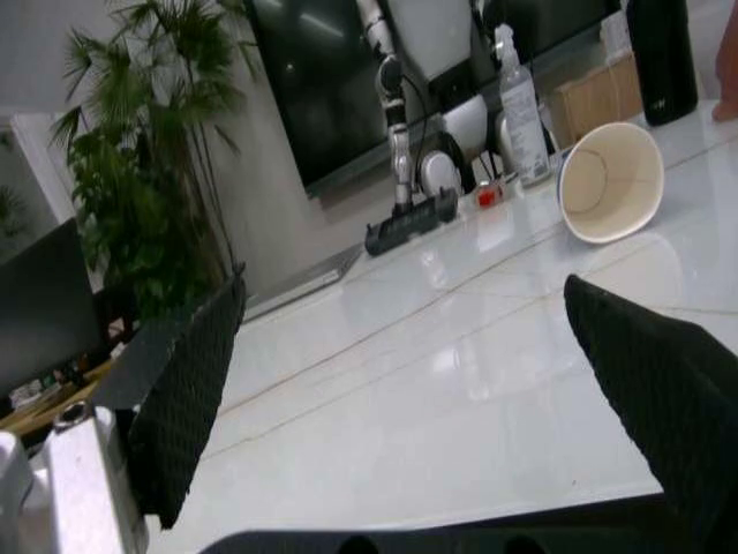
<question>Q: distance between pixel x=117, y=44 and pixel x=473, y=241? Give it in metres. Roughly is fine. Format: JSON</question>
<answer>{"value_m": 2.8}</answer>
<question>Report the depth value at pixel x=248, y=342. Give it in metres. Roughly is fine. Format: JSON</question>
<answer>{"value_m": 0.7}</answer>
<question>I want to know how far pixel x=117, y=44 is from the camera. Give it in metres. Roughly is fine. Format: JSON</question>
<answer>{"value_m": 2.4}</answer>
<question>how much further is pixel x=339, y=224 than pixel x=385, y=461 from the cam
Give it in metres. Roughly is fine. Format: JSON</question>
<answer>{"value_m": 2.6}</answer>
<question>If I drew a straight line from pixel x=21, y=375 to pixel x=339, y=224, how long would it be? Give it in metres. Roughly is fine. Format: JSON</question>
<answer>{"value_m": 1.9}</answer>
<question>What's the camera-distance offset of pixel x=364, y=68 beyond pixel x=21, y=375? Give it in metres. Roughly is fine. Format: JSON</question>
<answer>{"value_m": 0.9}</answer>
